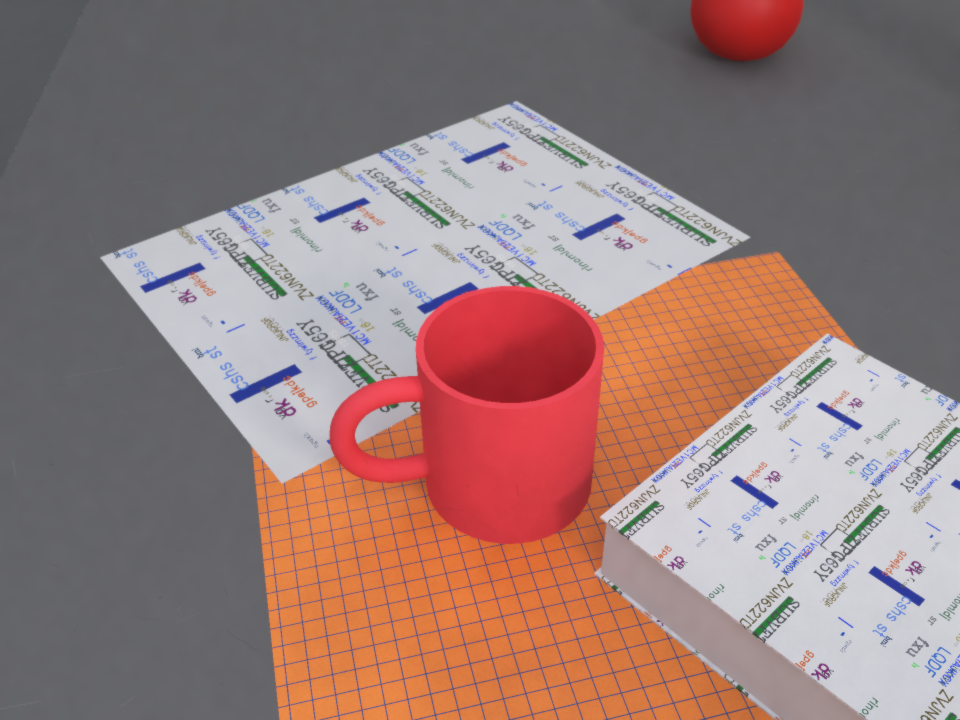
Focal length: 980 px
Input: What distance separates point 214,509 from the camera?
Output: ~40.9 centimetres
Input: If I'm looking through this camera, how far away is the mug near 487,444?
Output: ~35.6 centimetres
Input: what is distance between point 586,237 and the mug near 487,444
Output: ~22.7 centimetres
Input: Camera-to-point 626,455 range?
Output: ~42.8 centimetres
